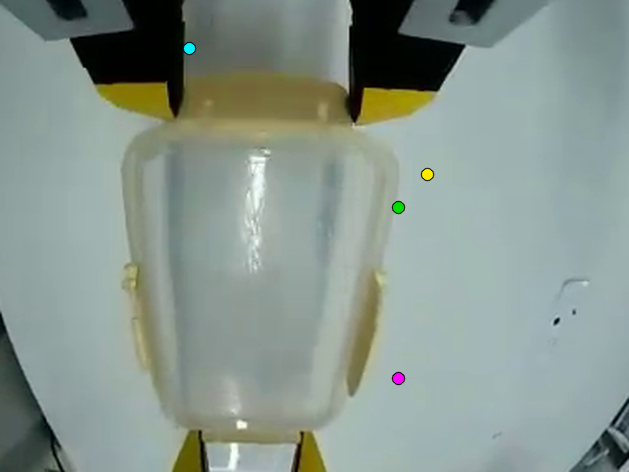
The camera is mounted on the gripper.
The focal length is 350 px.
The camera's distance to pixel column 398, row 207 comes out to 25.4 cm.
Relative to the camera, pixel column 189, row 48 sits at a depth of 18.8 cm.
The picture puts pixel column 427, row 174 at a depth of 24.9 cm.
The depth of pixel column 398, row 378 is 32.1 cm.
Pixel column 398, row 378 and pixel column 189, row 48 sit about 33.0 cm from each other.
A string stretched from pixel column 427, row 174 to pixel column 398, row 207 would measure 3.4 cm.
